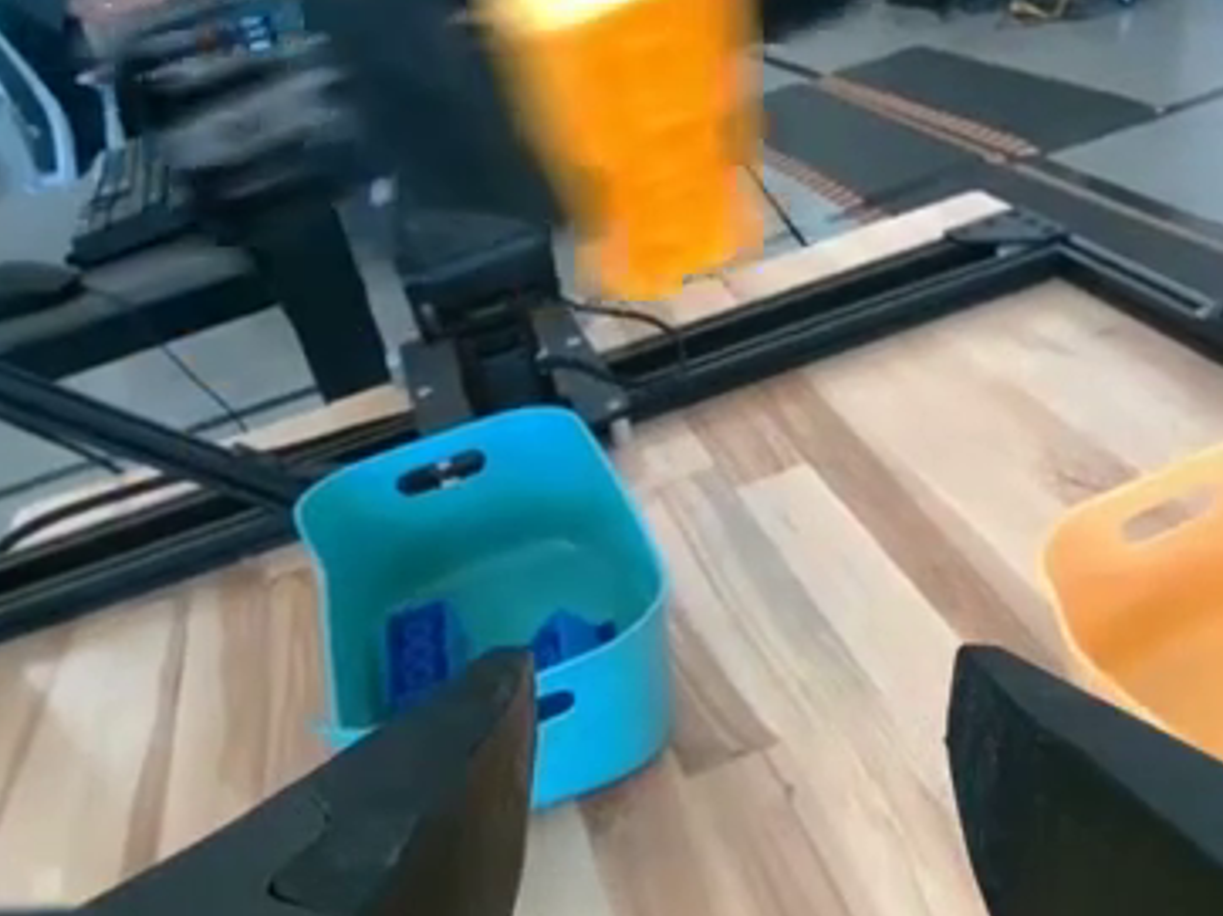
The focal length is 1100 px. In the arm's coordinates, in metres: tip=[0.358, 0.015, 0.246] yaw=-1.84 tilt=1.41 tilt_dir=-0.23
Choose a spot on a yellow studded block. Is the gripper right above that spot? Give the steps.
Yellow studded block: pixel (616, 18)
Going straight down, the gripper lands: below the image
Gap right in the image ≈ -0.003 m
Gap up in the image ≈ 0.136 m
Image right, in the arm's axes = (cos(yaw), sin(yaw)) = (cos(-1.84), sin(-1.84)) = (-0.266, -0.964)
Image up, in the arm's axes = (-sin(yaw), cos(yaw)) = (0.964, -0.266)
Move = gap right · image right + gap up · image up = -0.003 · (-0.266, -0.964) + 0.136 · (0.964, -0.266) = (0.132, -0.033) m
New position = tip + move = (0.358, 0.015) + (0.132, -0.033) = (0.490, -0.018) m
Distance to move = √(0.132² + (-0.033)²) = 0.136 m
Lined up (within 0.02 m)? 0.136 ≥ 0.02, so no
